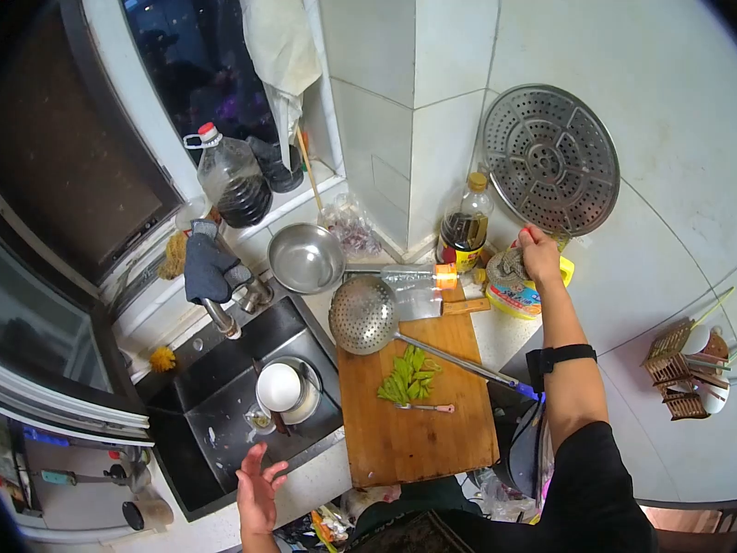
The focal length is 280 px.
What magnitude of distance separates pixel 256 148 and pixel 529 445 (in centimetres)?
95.5

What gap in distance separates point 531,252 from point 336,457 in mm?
542

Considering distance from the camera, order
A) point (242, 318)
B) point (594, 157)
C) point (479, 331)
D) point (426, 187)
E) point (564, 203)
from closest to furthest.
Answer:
1. point (594, 157)
2. point (564, 203)
3. point (426, 187)
4. point (479, 331)
5. point (242, 318)

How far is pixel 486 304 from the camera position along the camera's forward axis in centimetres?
60.4

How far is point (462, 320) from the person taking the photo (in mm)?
618

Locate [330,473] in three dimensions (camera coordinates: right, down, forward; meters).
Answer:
(-0.084, 0.413, 0.485)

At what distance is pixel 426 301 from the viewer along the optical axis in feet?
2.176

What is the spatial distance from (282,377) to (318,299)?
0.219 metres

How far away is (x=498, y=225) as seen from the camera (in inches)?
24.58

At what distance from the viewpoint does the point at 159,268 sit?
548mm

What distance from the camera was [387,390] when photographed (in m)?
0.544

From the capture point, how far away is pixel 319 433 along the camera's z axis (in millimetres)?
758

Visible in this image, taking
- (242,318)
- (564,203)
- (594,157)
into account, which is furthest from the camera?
(242,318)

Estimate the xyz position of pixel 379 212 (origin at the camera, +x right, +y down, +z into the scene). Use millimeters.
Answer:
(27, -155, 673)

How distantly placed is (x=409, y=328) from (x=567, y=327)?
359mm

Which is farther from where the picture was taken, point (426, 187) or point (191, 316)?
point (191, 316)

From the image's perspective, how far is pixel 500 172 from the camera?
51.0cm

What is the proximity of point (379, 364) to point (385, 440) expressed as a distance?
164mm

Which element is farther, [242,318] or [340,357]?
[242,318]

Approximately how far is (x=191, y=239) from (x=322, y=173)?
0.446 metres

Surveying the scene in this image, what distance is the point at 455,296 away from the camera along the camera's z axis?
0.648m

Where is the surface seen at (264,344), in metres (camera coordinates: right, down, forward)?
(-0.325, 0.207, 0.820)

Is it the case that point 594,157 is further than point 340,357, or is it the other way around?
point 340,357
